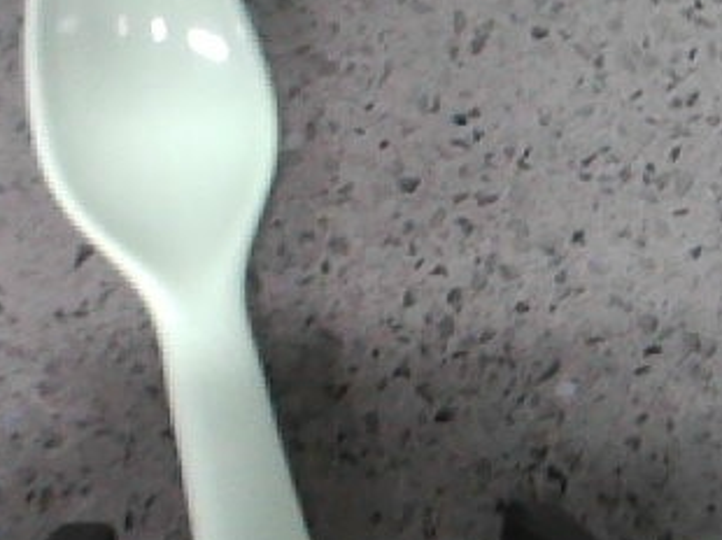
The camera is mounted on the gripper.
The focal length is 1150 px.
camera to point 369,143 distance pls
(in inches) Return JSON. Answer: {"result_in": 6.6}
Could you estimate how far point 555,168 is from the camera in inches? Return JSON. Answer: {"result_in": 6.7}
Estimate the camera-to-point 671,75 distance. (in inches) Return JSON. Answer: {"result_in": 6.9}
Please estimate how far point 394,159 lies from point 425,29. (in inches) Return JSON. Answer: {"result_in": 0.8}
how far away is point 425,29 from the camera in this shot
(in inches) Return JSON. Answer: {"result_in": 6.7}
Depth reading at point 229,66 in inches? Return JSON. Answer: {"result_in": 6.1}
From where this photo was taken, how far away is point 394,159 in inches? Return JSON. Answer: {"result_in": 6.6}
